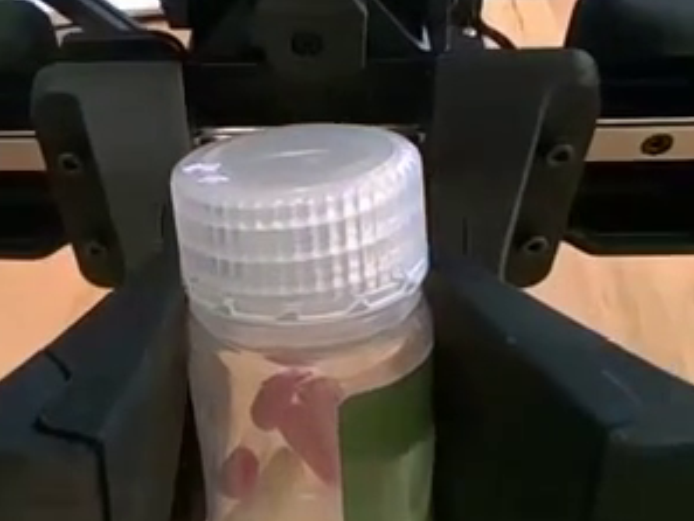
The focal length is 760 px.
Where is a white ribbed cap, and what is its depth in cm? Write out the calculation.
Pixel: (297, 197)
Edges: (179, 233), (424, 216)
Span in pixels = sqrt((424 - 179)**2 + (233 - 216)**2) = 246 px
Actual span ~ 2.8 cm
Distance = focal length * actual span / span in pixels = 760 * 2.8 / 246 = 8.7 cm
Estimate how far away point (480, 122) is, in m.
0.13
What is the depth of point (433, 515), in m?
0.09
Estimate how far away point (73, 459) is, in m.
0.05
